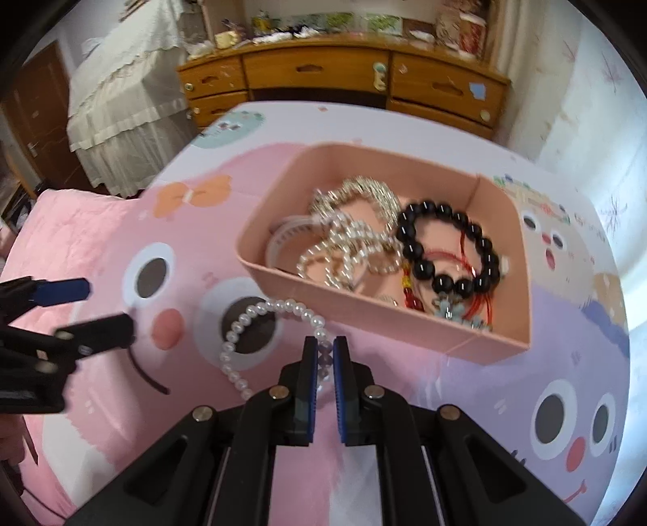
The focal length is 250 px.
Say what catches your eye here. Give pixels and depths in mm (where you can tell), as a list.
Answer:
- black bead bracelet (445, 251)
- white pearl bracelet (259, 323)
- silver chain (364, 194)
- pink box (404, 323): 122 mm

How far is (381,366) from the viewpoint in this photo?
5.63 inches

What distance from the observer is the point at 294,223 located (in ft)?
0.539

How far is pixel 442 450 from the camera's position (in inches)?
2.05

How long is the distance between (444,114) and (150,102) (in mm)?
1151

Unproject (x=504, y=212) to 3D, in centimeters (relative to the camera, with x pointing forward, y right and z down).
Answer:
(15.0, 13.9, -5.1)

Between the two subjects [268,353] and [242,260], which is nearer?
[242,260]

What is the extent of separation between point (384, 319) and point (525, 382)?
5.02 inches

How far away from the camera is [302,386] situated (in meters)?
0.085

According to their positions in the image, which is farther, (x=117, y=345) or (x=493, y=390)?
(x=493, y=390)

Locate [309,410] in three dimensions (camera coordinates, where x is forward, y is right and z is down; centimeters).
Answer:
(7.5, -0.5, 4.5)

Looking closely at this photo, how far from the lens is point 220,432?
0.201ft

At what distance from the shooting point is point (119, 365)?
14.7 centimetres

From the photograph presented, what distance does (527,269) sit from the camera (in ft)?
0.372

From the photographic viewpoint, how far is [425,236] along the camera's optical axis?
0.185m

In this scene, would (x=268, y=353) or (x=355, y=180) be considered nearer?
(x=268, y=353)

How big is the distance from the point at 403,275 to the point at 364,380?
3.82 inches

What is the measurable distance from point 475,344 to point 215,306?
17.2 centimetres
